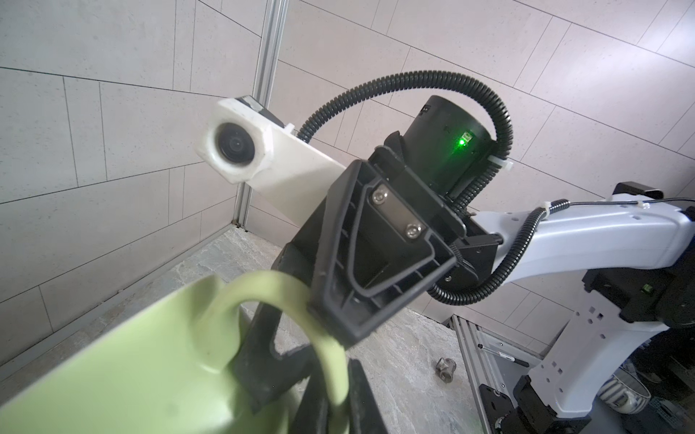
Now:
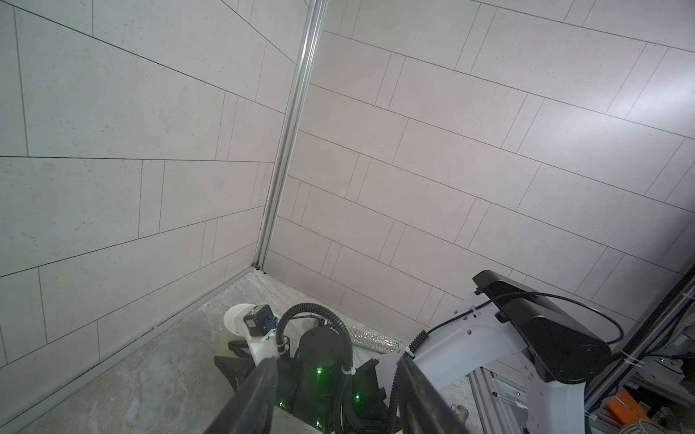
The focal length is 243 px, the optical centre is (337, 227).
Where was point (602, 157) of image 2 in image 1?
[622, 100]
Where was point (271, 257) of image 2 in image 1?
[252, 214]
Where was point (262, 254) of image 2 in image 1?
[243, 210]
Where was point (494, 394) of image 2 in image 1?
[479, 346]
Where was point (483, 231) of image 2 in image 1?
hidden
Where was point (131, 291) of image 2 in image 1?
[80, 251]
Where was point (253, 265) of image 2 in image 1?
[233, 222]
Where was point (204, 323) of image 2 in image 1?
[178, 285]
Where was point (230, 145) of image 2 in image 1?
[191, 71]
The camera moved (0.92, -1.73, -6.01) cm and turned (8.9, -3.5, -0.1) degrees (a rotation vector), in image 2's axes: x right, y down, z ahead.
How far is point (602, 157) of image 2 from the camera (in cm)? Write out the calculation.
Match in image 1: (622, 100)
Lens distortion: small, but non-square pixels can throw off triangulation
Estimated depth ≈ 54.3 cm
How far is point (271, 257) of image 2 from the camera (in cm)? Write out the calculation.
Match in image 1: (252, 214)
Lens distortion: small
With the camera's turn undone = (252, 214) rotated by (-8.9, 3.5, 0.1) degrees = (268, 252)
Parallax in y = 252 - 257 = -5 px, too small to triangulate
Estimated depth ≈ 83.6 cm
